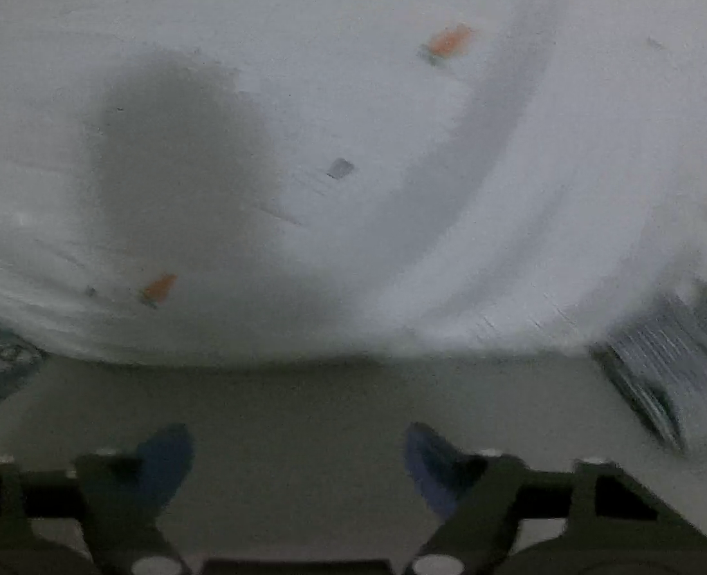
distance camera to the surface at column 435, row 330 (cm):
65.0
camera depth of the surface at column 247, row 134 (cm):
53.4
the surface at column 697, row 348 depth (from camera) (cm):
59.6
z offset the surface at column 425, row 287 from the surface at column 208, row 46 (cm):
11.1
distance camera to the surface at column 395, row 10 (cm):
47.4
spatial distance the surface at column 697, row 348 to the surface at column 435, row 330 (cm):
42.8
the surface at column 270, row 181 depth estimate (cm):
55.2
